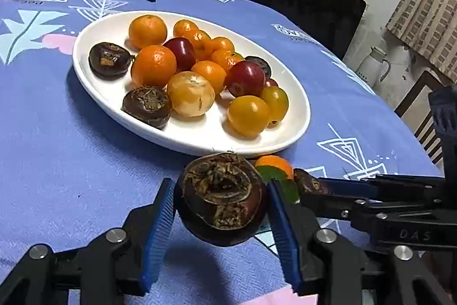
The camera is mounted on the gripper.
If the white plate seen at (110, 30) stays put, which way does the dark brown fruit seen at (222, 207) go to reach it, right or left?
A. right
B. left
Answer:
B.
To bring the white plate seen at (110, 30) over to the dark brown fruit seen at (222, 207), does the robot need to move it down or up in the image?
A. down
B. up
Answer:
A.
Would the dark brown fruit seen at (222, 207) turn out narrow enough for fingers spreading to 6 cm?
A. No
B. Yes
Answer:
B.
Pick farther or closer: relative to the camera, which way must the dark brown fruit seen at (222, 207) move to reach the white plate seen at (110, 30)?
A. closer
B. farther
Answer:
B.
